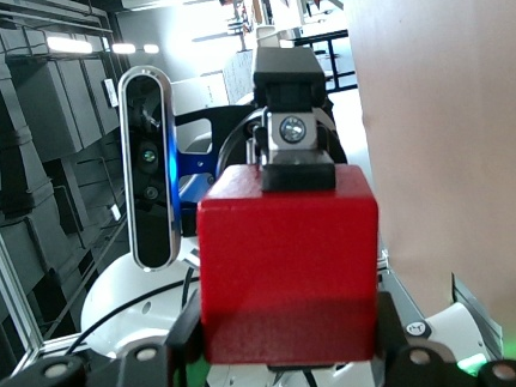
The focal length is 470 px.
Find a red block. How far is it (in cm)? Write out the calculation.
Pixel: (289, 258)
Endpoints: (201, 265), (375, 265)
Apparent size = 375 − 201 = 174 px
True size ≈ 4.9 cm
Depth = focal length × true size / apparent size = 470 × 4.9 / 174 = 13.2 cm
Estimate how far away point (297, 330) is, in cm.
13.3
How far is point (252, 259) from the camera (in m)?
0.13
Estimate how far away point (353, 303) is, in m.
0.13
